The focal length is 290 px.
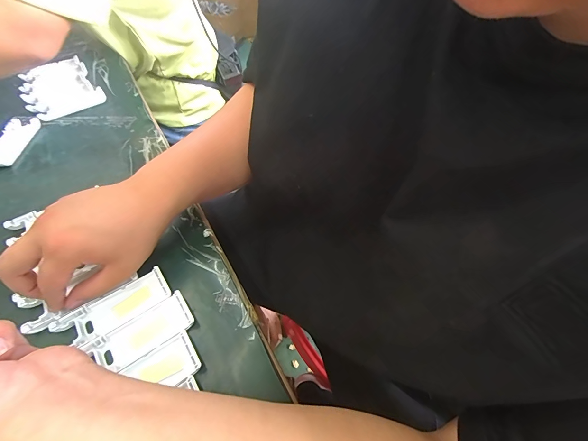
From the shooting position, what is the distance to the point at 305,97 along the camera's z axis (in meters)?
0.242

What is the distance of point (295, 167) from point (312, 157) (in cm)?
2.4

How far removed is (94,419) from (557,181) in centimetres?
25.0

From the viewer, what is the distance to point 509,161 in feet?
0.491

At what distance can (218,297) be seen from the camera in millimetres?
304

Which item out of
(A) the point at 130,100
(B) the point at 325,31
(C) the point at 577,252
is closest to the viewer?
(C) the point at 577,252

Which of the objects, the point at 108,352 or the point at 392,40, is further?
the point at 108,352

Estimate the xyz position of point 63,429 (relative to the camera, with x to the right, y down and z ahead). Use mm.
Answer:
(-108, 98, 136)

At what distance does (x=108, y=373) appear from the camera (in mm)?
172

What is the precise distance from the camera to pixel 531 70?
0.453 ft

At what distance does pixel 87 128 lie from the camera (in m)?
0.467

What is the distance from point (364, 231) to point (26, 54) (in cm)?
56.5

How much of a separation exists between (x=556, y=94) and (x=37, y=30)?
0.619 meters

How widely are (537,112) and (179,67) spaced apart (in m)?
0.741

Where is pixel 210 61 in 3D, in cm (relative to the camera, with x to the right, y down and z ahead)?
(-21.2, -40.2, 73.7)

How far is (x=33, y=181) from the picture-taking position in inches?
15.64

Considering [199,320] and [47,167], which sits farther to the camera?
[47,167]

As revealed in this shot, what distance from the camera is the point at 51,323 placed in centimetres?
27.6

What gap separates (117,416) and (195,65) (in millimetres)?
759

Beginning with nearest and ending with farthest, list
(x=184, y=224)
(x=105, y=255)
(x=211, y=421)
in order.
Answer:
1. (x=211, y=421)
2. (x=105, y=255)
3. (x=184, y=224)

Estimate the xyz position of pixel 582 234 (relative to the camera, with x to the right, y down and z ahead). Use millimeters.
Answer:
(128, 6, 129)

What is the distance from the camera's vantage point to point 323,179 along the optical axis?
0.847 feet

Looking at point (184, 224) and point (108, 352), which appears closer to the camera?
point (108, 352)
